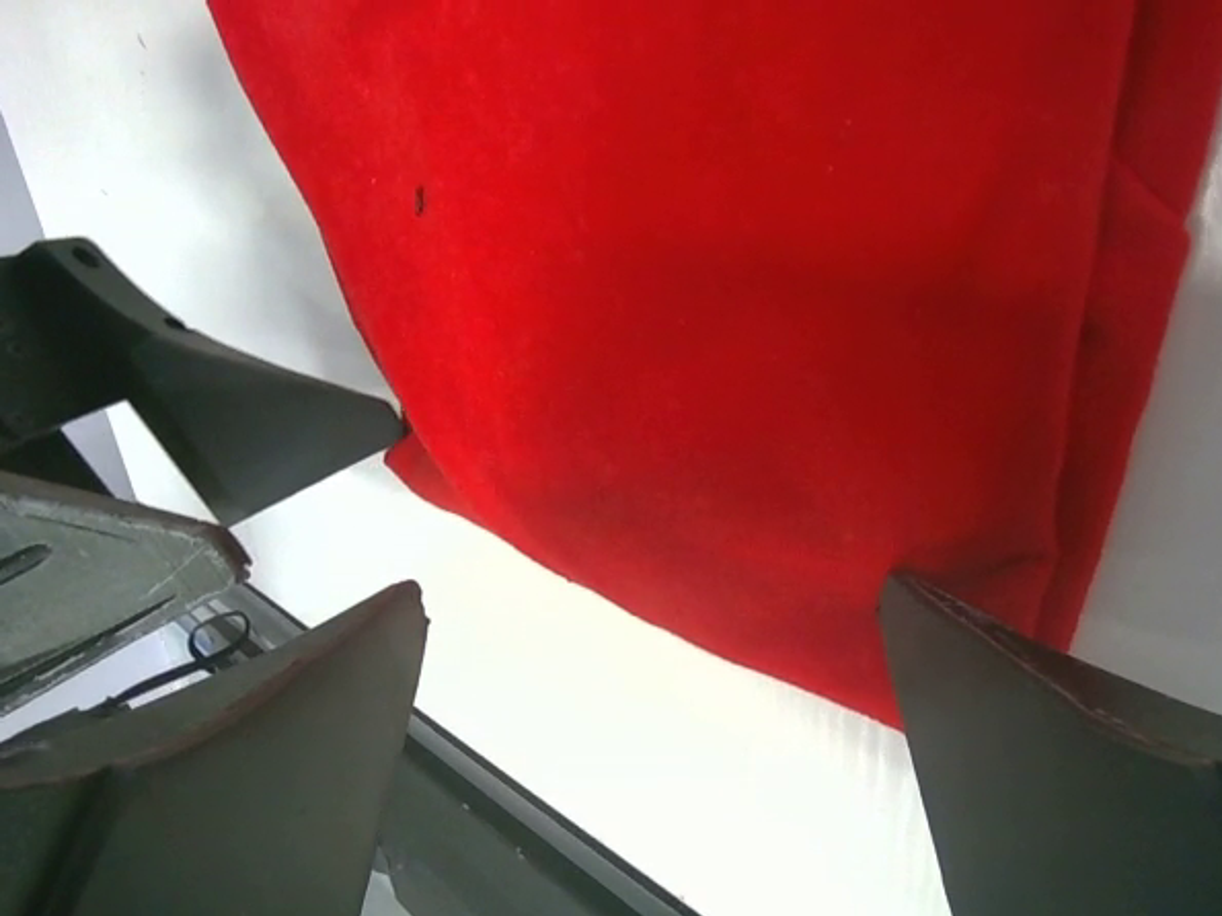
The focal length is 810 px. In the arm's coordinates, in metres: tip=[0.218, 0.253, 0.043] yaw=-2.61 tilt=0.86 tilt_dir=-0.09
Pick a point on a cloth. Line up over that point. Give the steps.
Cloth: pixel (760, 307)
Going straight down, the gripper lands at: (770, 528)
Gap right in the image ≈ -0.006 m
Gap up in the image ≈ 0.047 m
Image right, in the arm's axes = (cos(yaw), sin(yaw)) = (cos(-2.61), sin(-2.61)) = (-0.862, -0.507)
Image up, in the arm's axes = (-sin(yaw), cos(yaw)) = (0.507, -0.862)
Move = gap right × image right + gap up × image up = -0.006 × (-0.862, -0.507) + 0.047 × (0.507, -0.862) = (0.029, -0.037) m
Target = tip + move = (0.218, 0.253) + (0.029, -0.037) = (0.247, 0.216) m
Length of the move = √(0.029² + (-0.037)²) = 0.047 m
Already lined up (within 0.02 m)? 0.047 ≥ 0.02, so no
